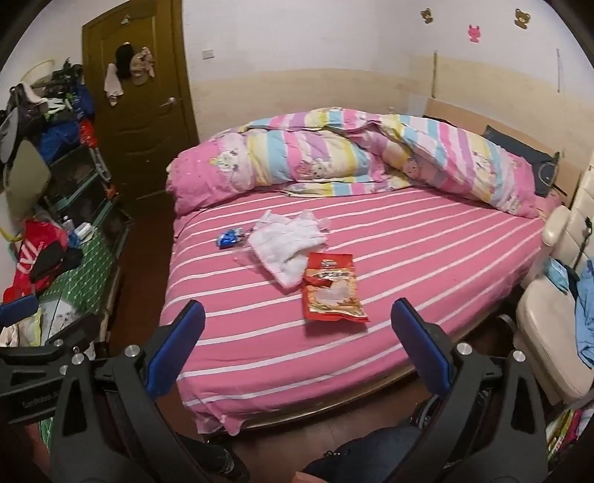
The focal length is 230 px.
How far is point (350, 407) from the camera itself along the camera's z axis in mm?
665

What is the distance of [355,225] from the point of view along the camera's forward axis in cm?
70.7

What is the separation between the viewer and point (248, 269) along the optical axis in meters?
0.59

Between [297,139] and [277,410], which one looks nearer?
[277,410]

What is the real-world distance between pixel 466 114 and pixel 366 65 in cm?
98.4

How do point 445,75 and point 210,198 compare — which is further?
point 445,75

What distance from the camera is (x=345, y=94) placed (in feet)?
5.68

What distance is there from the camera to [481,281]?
0.49 m

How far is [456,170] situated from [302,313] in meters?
0.79

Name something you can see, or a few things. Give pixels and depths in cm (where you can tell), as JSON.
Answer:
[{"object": "crumpled white cloth", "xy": [287, 242], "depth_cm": 56.3}, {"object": "silvery clear wrapper", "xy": [243, 258]}, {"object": "cream chair", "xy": [549, 334]}, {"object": "red snack bag", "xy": [332, 288], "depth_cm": 49.6}, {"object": "small blue wrapper", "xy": [228, 237], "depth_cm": 64.1}, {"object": "pink striped bed", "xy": [408, 260], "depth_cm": 57.0}]

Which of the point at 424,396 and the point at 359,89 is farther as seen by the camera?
the point at 359,89

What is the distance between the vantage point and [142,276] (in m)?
1.22

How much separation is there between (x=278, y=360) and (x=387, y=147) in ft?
2.65

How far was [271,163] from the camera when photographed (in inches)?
32.43

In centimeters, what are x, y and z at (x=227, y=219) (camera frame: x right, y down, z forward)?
(-24.2, -7.0, 76.3)

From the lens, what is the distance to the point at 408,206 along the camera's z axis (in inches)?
30.82

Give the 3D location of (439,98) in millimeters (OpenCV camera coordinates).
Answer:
(1289, -1283, 1493)

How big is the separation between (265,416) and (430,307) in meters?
0.47
